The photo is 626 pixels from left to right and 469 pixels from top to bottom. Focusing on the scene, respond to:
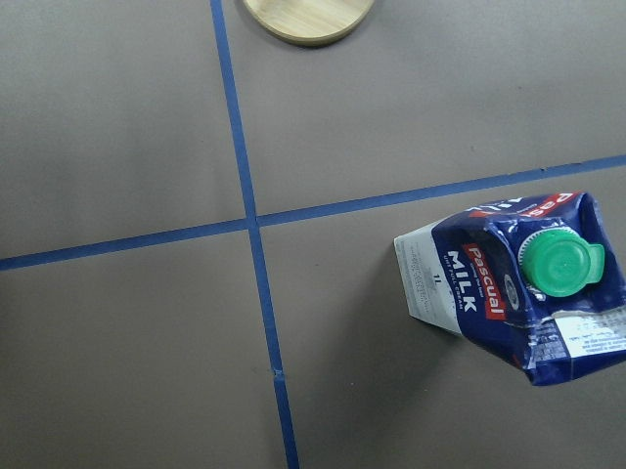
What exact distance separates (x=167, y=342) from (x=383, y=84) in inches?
11.61

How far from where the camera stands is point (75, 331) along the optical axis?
0.386m

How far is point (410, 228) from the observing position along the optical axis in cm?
40.3

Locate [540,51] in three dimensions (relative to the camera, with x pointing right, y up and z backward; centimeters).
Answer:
(20.7, 17.0, -41.4)

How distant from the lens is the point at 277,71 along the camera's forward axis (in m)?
0.403

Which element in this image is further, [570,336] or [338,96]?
[338,96]

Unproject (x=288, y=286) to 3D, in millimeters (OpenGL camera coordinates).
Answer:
(-22, -43, -396)

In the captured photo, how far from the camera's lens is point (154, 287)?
0.391 metres

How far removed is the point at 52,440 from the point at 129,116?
11.15 inches

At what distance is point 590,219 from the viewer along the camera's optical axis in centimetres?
22.2

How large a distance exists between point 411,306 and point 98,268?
0.269 metres

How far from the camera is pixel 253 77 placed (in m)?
0.402

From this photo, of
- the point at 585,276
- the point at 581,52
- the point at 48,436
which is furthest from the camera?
the point at 581,52

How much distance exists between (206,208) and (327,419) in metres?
0.210

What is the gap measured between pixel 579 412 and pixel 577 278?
0.259m

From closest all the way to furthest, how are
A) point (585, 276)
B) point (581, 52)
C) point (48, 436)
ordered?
point (585, 276) → point (48, 436) → point (581, 52)

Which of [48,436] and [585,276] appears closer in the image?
[585,276]

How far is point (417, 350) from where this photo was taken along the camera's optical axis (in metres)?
0.398

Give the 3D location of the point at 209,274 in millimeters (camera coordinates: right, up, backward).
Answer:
(-90, -32, -394)

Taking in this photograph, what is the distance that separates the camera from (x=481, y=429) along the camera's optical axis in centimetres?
39.7

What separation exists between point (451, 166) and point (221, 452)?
12.58 inches

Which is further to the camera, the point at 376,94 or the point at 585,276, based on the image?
the point at 376,94

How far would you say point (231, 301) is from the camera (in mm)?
393
